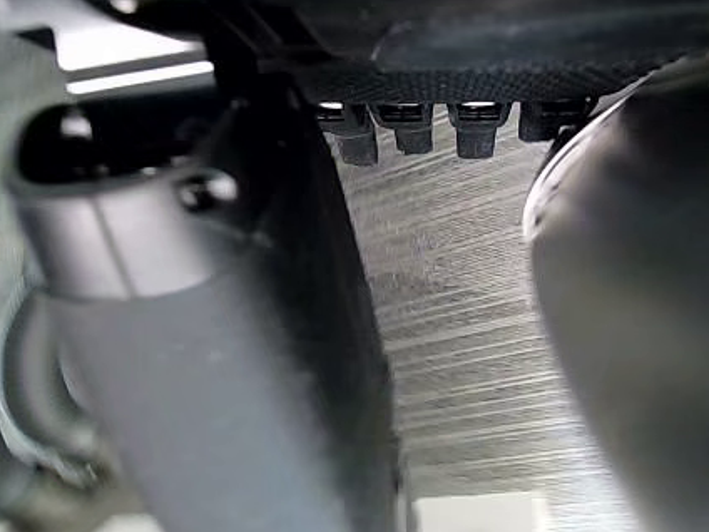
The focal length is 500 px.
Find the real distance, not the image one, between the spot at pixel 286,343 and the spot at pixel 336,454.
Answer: 1.9 cm
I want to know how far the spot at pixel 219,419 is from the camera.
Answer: 6.7 cm
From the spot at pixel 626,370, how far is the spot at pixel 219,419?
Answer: 12.2 cm
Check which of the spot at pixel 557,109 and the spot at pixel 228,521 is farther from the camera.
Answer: the spot at pixel 557,109
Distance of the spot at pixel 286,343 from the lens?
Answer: 6.3 cm
